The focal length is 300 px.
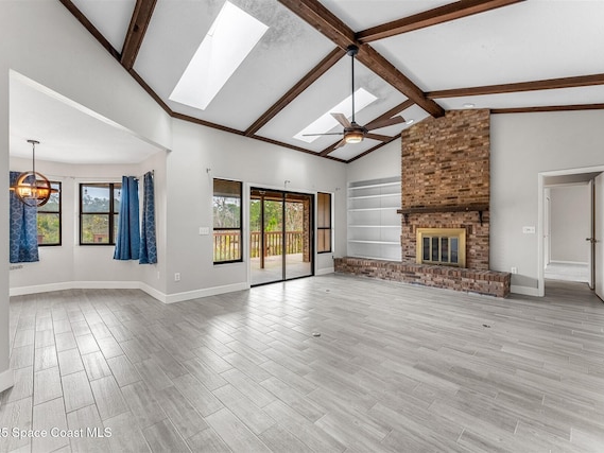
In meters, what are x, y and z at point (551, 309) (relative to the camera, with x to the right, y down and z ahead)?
(3.83, 1.27, 4.46)

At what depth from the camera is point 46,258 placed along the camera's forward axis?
595cm

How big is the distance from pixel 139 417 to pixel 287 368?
1.17m

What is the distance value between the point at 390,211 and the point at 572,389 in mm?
5604

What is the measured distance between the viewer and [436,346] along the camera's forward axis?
124 inches

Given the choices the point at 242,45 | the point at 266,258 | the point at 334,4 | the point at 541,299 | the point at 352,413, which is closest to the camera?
the point at 352,413

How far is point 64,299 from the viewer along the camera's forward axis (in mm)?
5292

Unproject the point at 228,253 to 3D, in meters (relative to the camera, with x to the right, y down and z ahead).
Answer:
(-1.44, 0.52, 5.88)

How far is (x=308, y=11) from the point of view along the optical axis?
3091mm

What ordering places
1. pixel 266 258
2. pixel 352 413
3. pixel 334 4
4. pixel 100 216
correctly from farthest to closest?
pixel 266 258
pixel 100 216
pixel 334 4
pixel 352 413

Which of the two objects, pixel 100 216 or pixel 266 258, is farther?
pixel 266 258

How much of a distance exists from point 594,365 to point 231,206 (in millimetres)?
5500

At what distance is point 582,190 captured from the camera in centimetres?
858

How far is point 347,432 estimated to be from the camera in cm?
187

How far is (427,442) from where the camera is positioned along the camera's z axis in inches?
69.6

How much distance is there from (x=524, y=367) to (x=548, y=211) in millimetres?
8570

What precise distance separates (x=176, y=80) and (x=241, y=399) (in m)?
3.99

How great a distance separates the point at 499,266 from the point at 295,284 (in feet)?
13.5

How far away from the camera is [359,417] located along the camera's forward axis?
79.2 inches

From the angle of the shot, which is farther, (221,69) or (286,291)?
(286,291)

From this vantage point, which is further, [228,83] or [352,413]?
[228,83]

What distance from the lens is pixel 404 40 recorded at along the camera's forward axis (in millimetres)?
3753

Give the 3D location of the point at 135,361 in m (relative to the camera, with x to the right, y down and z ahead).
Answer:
(-1.60, 1.30, 2.89)
